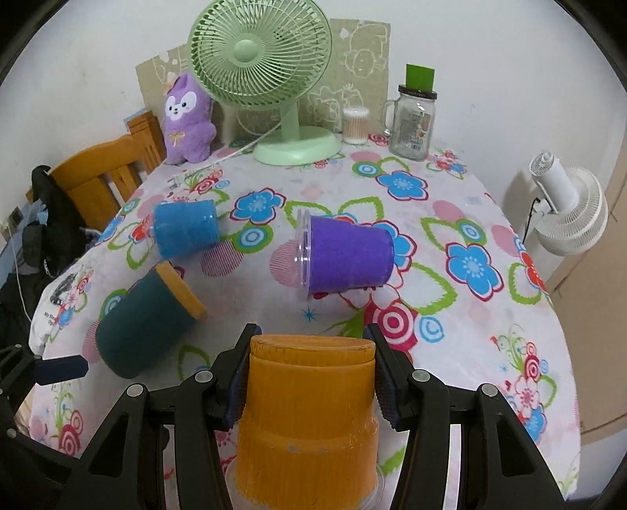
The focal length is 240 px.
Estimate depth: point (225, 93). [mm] 287 millimetres.
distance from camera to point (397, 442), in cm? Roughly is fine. 14 centimetres.
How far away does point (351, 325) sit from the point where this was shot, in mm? 212 millimetres.
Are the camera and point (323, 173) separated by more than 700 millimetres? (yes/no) No.
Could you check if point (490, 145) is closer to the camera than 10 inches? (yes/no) No.
